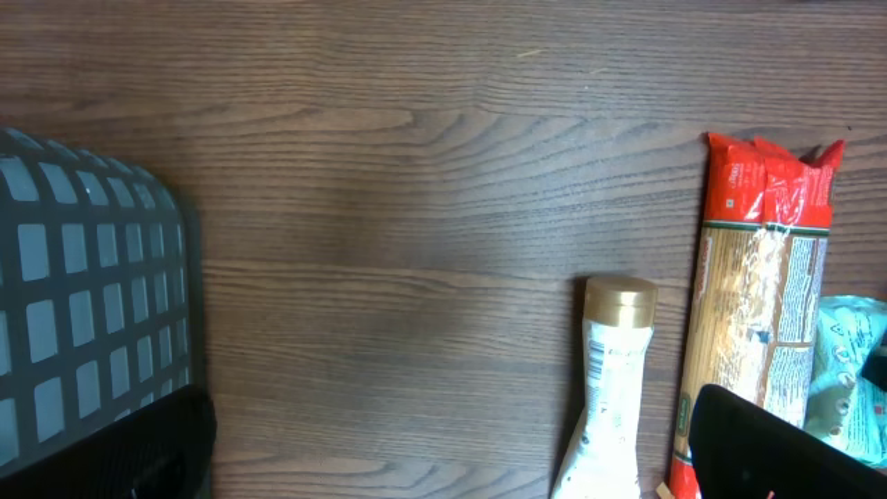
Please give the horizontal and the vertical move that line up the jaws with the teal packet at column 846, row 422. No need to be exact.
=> 290 mm to the right / 181 mm down
